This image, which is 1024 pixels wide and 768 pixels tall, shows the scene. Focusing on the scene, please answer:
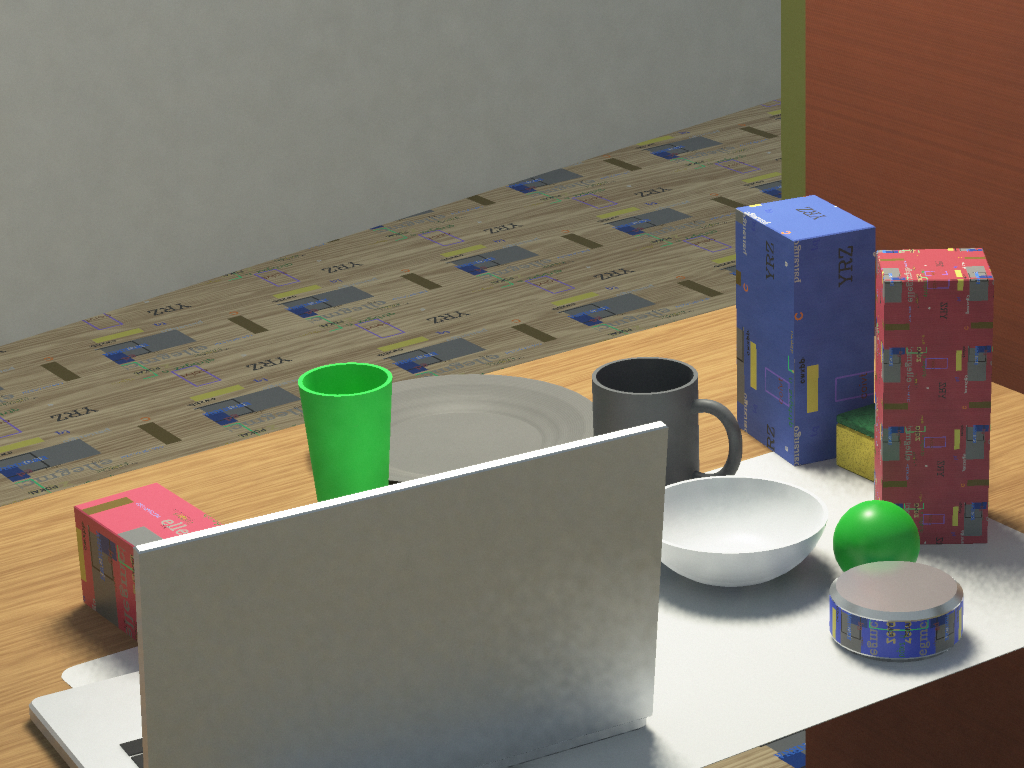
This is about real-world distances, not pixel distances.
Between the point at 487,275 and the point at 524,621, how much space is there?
3.57 metres

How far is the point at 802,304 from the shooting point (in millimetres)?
1988

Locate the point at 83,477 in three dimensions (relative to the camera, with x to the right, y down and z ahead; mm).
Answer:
(-669, 146, 4281)

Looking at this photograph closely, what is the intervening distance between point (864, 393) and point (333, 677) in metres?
0.64

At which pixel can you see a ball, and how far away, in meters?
(875, 535), 1.801 meters

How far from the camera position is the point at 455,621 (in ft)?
5.09

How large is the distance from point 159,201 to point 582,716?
352.1cm

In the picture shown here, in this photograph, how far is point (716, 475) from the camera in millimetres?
1946

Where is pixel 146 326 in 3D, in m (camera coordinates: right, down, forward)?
(-0.658, -0.104, 4.934)

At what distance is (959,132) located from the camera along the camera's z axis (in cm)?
221.7

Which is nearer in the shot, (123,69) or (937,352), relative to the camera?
(937,352)

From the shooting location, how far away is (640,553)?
5.238 ft

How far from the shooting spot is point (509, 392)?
216.3 centimetres

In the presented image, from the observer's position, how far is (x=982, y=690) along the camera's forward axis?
2357 mm

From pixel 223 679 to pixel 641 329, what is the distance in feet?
11.03

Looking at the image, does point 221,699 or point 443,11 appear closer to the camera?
point 221,699

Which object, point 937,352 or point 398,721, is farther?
point 937,352

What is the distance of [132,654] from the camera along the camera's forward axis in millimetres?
1780
